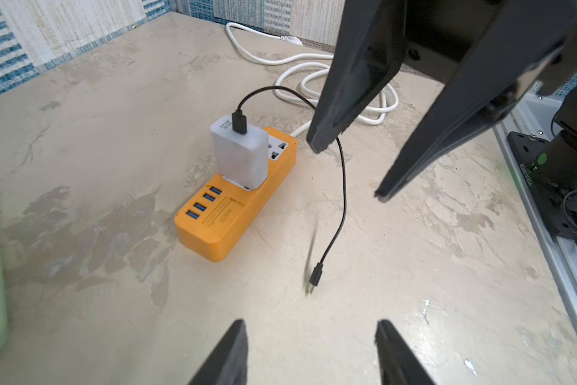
Q1. How far would my fingertips travel in a straight line to get to the white charger block?
(A) 10.7 inches
(B) 4.3 inches
(C) 2.8 inches
(D) 6.8 inches
A1. (D) 6.8 inches

Q2. Along the line the hand is pointing, how far ahead of the fingertips does the orange power strip lie?
(A) 5.3 inches
(B) 11.7 inches
(C) 2.4 inches
(D) 25.7 inches
A2. (A) 5.3 inches

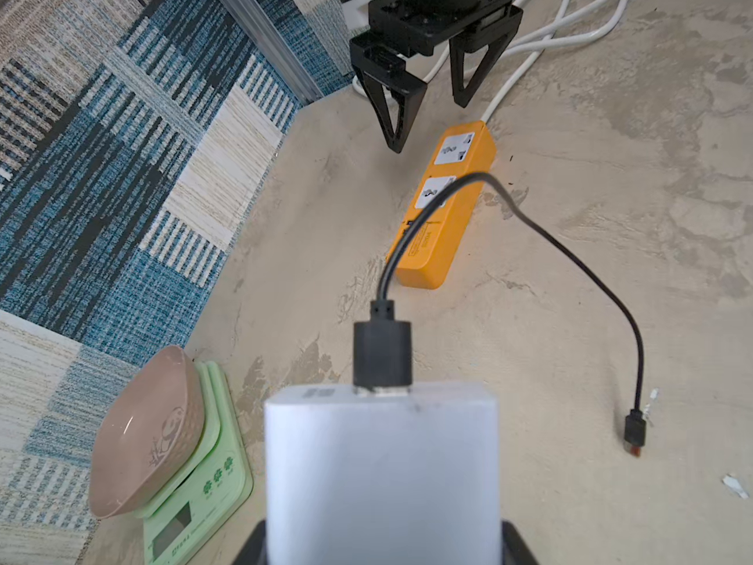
Q3. How far would my fingertips travel in a straight line to get to the orange power strip?
(A) 6.3 inches
(B) 28.5 inches
(C) 13.4 inches
(D) 61.0 inches
A3. (C) 13.4 inches

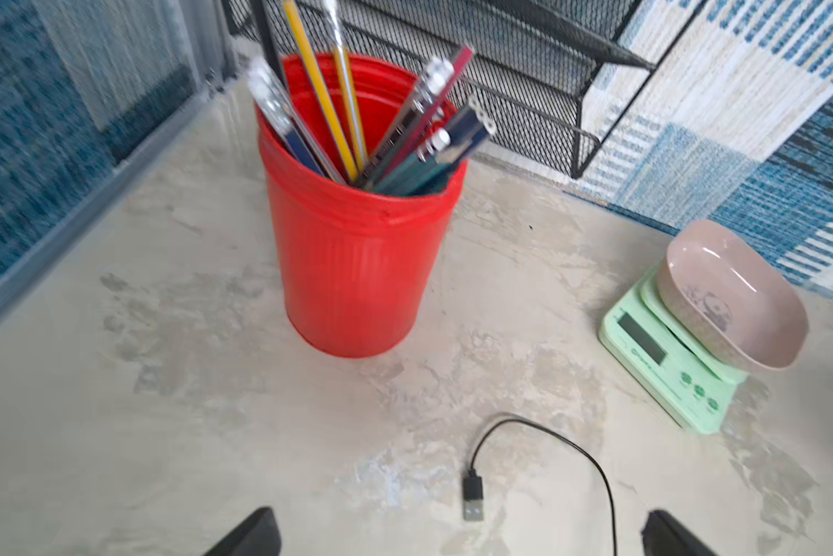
Q4. How far would my fingertips travel in a straight line to get to the pink tray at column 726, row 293?
(A) 10.6 inches
(B) 16.0 inches
(C) 24.2 inches
(D) 36.6 inches
A4. (B) 16.0 inches

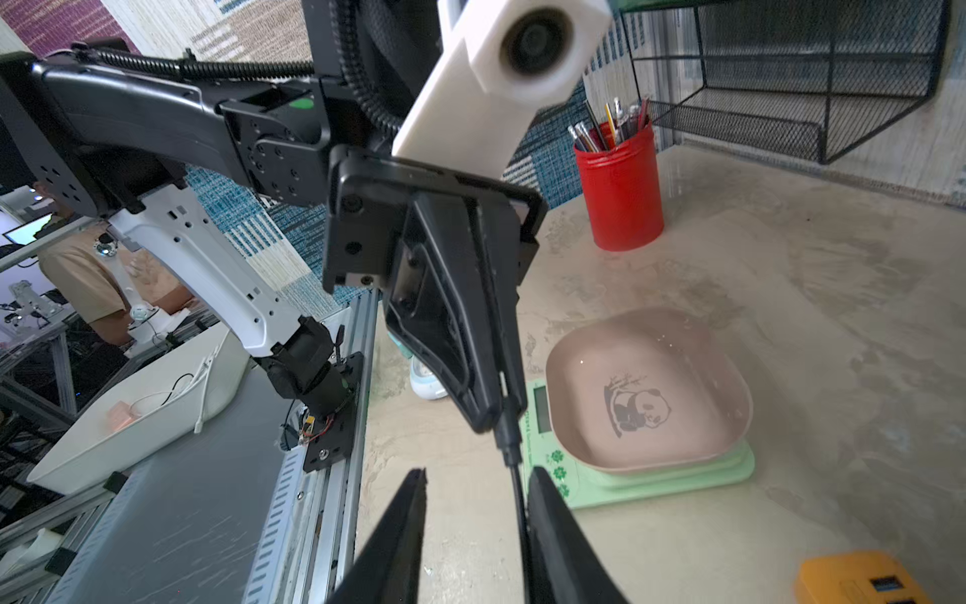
Q5. How far would my fingertips travel in a straight line to get to the scale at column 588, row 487?
(A) 10.2 inches
(B) 17.4 inches
A5. (A) 10.2 inches

